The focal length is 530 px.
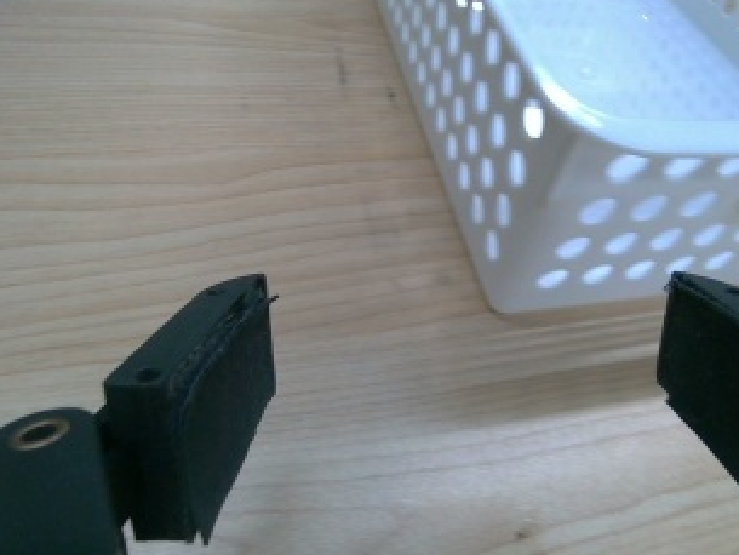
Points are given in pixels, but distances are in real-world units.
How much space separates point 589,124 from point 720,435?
5.8 cm

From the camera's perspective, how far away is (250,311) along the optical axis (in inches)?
3.48

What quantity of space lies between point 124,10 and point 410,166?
0.544 ft

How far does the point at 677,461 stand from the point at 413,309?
0.088 meters

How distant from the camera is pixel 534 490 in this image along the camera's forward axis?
5.36 inches

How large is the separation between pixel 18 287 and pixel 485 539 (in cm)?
15.2

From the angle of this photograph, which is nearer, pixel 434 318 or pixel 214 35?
pixel 434 318

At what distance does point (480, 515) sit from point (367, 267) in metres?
0.083

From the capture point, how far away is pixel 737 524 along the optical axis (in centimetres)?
13.3

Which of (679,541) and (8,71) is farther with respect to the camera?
(8,71)

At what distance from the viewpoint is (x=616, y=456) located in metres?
0.142

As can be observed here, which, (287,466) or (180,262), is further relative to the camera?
(180,262)

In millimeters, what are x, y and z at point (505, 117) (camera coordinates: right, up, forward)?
(34, 40, 129)

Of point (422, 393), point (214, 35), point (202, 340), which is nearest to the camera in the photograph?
point (202, 340)

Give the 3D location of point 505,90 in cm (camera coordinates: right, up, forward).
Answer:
(3.3, 4.6, 12.6)

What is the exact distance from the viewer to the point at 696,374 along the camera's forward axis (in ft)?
0.282

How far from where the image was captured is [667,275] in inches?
6.30

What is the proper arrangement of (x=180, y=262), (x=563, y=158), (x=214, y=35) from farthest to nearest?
(x=214, y=35) > (x=180, y=262) > (x=563, y=158)

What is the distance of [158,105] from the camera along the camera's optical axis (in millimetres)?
220

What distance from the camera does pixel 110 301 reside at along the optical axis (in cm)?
16.4

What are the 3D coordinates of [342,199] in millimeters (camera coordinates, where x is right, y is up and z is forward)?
(-9, 28, 194)

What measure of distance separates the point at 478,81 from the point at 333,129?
87mm

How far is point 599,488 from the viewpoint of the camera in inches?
5.40
